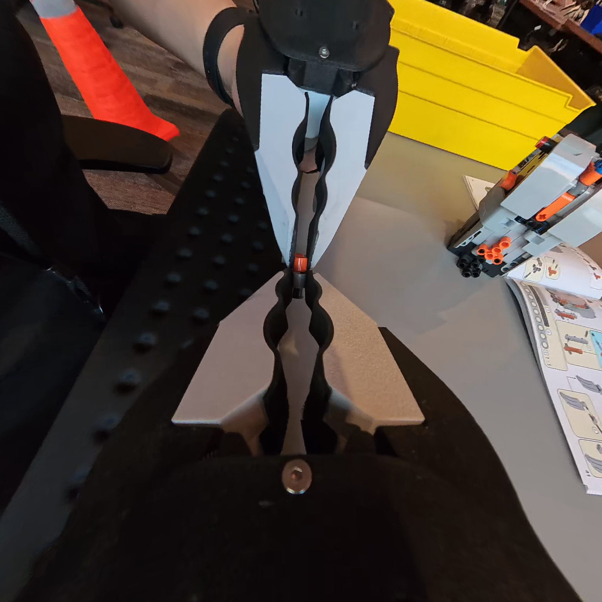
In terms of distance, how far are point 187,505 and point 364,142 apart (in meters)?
0.170

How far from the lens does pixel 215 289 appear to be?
167 millimetres

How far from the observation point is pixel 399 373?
0.252 ft

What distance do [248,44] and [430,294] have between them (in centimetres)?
22.3

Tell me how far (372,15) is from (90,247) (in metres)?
0.227

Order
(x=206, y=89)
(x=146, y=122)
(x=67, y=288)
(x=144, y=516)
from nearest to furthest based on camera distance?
(x=144, y=516)
(x=67, y=288)
(x=146, y=122)
(x=206, y=89)

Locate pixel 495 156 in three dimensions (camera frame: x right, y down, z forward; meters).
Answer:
(0.295, -0.220, 0.383)

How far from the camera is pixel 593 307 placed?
0.267 meters

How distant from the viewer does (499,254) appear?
0.776 feet

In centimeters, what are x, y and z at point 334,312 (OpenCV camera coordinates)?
(1.4, 0.5, 10.3)

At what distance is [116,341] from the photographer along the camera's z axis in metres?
0.140

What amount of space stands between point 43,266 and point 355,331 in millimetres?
177

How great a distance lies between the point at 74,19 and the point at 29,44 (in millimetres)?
1156

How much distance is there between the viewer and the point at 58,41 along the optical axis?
2.719ft

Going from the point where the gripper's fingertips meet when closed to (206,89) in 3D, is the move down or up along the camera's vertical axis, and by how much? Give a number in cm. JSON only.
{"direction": "up", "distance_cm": 132.5}

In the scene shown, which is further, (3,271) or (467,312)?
(467,312)

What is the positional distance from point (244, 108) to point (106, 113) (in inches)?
51.32

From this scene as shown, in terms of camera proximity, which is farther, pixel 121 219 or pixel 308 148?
pixel 121 219

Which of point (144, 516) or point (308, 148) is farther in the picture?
point (308, 148)

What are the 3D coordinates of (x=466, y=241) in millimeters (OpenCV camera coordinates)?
(164, -59, 250)

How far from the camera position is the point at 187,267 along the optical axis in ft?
0.559

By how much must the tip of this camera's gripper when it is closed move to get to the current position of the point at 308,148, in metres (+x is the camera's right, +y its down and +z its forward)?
(0.007, -0.105, 0.043)

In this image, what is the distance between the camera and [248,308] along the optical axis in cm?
10.6

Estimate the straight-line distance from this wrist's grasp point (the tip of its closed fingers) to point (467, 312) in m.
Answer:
0.179

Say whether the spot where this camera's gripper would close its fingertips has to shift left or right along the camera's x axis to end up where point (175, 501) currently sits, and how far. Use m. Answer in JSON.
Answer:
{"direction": "left", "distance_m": 0.022}

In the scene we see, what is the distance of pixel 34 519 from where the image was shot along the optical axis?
3.98 inches

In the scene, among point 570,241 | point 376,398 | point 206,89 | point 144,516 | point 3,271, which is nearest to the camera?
point 144,516
